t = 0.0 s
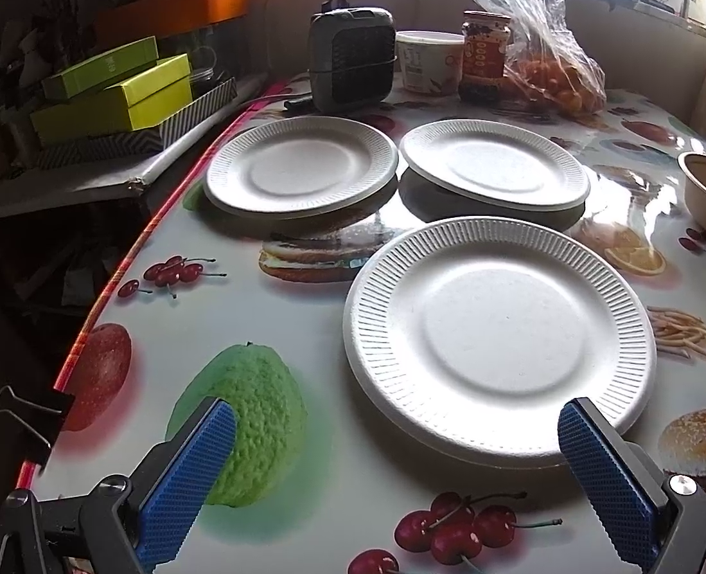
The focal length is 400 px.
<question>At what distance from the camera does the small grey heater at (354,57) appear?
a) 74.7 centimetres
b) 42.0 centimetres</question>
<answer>b) 42.0 centimetres</answer>
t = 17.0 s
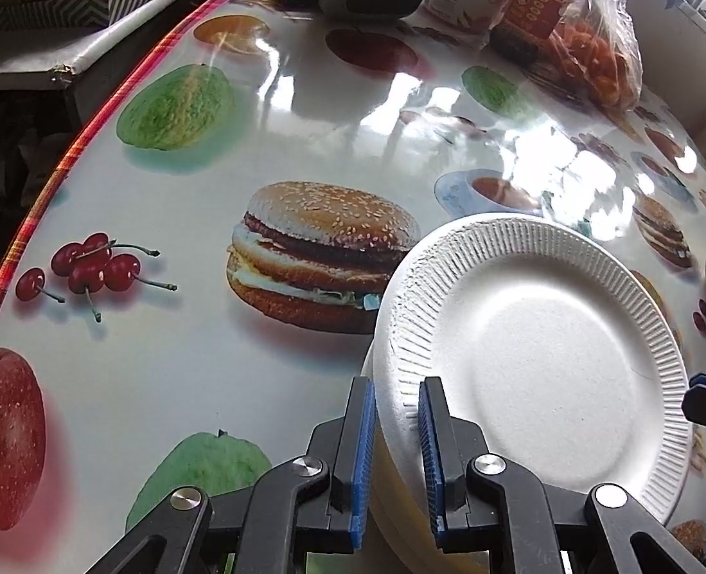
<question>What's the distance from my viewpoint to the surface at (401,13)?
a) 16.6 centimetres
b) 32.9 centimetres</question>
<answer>b) 32.9 centimetres</answer>
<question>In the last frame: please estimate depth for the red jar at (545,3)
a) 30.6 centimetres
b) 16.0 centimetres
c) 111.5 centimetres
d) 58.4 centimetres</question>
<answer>a) 30.6 centimetres</answer>
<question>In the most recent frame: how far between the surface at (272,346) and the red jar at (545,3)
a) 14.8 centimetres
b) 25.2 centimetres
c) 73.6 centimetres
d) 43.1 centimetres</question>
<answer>d) 43.1 centimetres</answer>
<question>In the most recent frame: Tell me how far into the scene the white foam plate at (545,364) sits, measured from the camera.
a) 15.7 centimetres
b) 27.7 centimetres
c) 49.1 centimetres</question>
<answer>a) 15.7 centimetres</answer>
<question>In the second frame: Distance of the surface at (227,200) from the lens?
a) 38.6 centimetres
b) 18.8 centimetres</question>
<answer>b) 18.8 centimetres</answer>
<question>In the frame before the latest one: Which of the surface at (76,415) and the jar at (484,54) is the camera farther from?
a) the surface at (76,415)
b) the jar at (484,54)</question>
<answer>b) the jar at (484,54)</answer>
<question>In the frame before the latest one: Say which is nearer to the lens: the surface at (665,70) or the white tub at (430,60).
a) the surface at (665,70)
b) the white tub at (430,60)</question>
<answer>b) the white tub at (430,60)</answer>
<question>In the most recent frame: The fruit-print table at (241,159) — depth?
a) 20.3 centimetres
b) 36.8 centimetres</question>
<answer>a) 20.3 centimetres</answer>
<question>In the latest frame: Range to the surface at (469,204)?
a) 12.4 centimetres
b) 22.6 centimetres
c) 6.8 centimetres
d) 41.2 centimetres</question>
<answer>b) 22.6 centimetres</answer>
